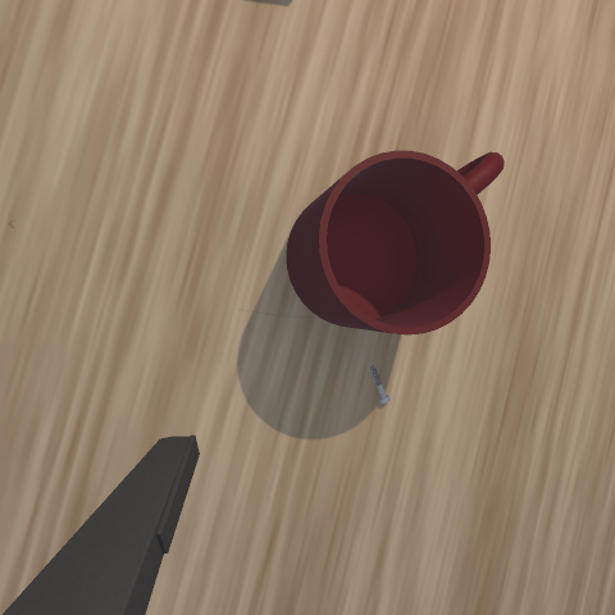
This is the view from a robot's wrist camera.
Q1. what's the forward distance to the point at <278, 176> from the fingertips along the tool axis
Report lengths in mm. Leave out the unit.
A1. 193

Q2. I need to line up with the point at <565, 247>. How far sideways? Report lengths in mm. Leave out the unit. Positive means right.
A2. +111

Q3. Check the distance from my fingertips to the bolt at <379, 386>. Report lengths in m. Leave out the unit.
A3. 0.181

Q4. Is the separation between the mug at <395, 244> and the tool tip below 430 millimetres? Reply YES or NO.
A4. YES.

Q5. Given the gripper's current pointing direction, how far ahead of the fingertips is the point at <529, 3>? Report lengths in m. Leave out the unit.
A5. 0.290

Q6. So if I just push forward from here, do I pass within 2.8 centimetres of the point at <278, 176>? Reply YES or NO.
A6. NO.

